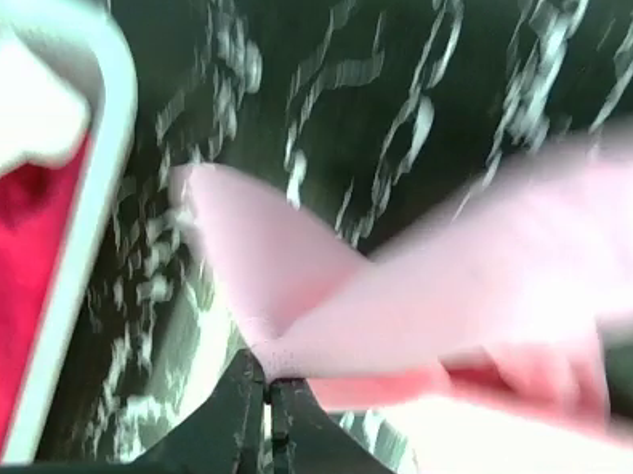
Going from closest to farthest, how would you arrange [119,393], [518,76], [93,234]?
[93,234] → [518,76] → [119,393]

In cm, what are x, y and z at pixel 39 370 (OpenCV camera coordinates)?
(-12.6, 6.0, 27.1)

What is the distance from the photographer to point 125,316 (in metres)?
0.376

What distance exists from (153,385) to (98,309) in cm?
5.8

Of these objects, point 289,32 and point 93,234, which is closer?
point 93,234

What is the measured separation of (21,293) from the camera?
0.269 metres

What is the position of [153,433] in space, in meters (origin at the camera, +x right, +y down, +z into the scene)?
(-0.103, 0.123, 0.379)

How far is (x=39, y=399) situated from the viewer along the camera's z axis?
273 millimetres

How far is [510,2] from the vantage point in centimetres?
34.2

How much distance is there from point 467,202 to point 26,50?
23.4cm

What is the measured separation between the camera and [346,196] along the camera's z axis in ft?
1.170

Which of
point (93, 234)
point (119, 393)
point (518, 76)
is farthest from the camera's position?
point (119, 393)

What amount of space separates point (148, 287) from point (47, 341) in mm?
105

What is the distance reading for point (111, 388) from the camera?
38.0cm

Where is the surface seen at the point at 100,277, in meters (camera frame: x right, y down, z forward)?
(-0.133, 0.025, 0.375)

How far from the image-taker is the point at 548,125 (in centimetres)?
34.3

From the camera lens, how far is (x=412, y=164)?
0.352 metres

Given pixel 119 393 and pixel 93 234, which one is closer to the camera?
pixel 93 234

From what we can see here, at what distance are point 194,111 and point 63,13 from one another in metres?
0.111

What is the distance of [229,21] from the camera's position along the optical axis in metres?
0.358

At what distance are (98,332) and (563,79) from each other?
0.302 meters

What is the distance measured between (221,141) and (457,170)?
13.3 cm

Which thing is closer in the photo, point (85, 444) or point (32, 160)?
point (32, 160)
